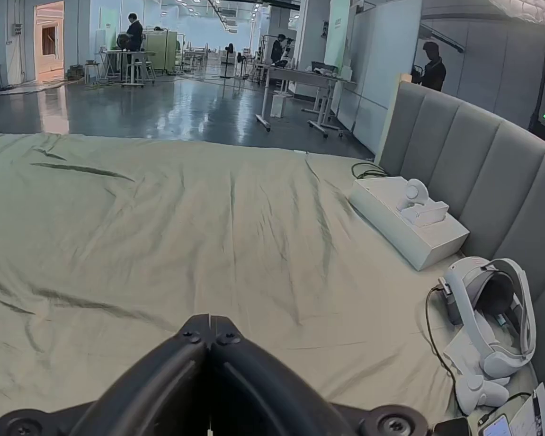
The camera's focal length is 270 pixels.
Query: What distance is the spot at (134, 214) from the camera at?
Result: Roughly 496 mm from the viewpoint.
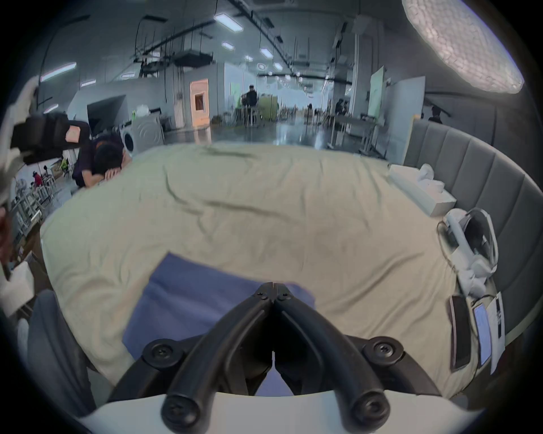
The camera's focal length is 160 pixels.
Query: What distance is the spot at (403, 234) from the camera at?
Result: Roughly 311 mm from the viewpoint.
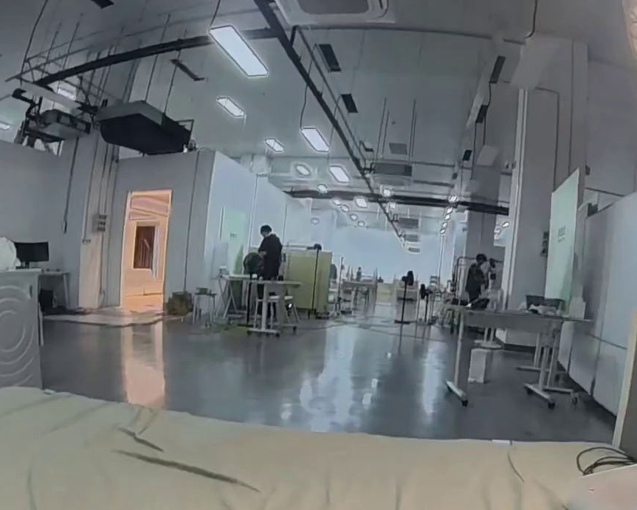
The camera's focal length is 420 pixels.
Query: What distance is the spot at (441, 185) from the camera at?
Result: Roughly 7559 mm from the viewpoint.
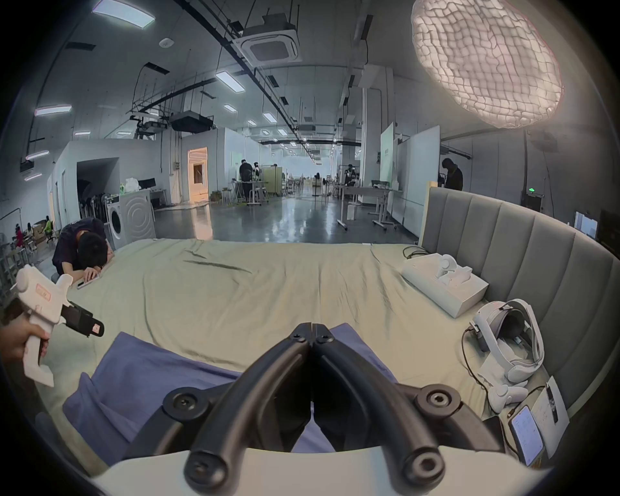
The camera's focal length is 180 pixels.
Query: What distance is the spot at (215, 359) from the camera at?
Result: Roughly 303 mm from the viewpoint.
